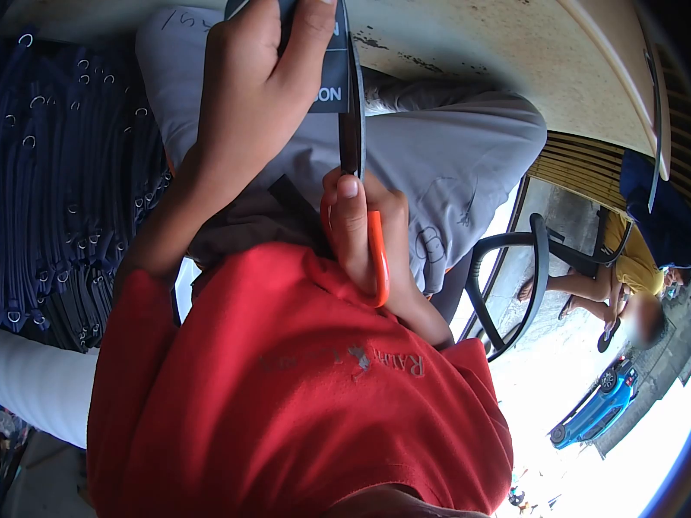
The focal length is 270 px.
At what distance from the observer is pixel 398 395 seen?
0.195 m

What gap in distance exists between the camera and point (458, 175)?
1.048 feet

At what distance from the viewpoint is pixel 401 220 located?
19.7 cm

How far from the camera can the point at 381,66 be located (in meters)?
0.524

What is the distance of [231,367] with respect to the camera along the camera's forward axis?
155 mm

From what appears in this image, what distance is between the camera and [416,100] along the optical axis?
52.4cm

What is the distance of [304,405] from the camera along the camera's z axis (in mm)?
162

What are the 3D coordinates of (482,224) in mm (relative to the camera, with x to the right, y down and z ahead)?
(197, -48, 342)

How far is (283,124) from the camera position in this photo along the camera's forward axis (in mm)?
119

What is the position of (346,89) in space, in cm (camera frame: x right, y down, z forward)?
(0.3, -9.6, 12.8)

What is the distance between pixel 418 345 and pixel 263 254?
177mm

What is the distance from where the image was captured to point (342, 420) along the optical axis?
170 mm

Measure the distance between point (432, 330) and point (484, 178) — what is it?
0.215 metres

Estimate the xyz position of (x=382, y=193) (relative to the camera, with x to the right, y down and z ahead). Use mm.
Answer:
(27, -47, 189)

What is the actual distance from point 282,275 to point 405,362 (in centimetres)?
14.2
